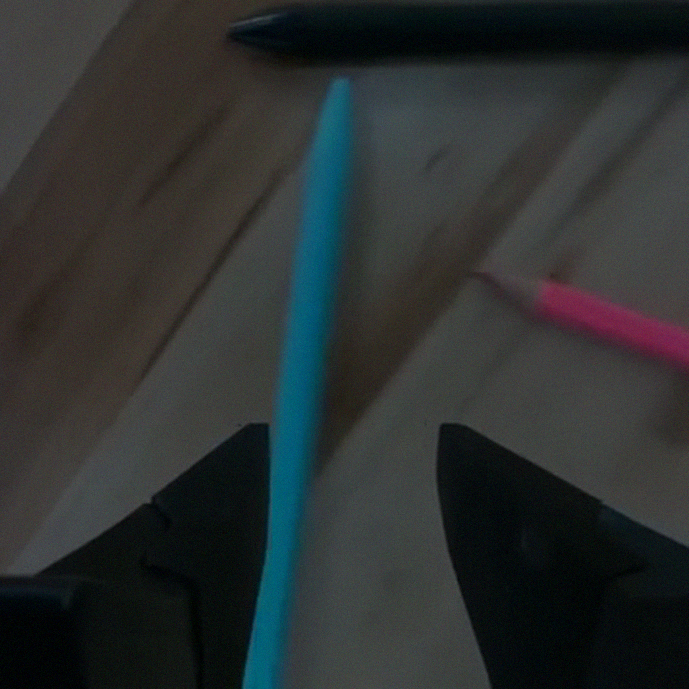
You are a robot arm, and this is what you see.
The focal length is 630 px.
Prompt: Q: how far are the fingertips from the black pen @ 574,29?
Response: approx. 9.5 centimeters

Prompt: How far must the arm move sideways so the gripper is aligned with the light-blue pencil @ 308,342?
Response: 1.0 centimeters to the left

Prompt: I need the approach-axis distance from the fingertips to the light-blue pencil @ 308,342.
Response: approx. 2.8 centimeters

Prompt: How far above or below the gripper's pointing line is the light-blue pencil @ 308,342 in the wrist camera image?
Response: 1.1 centimeters up

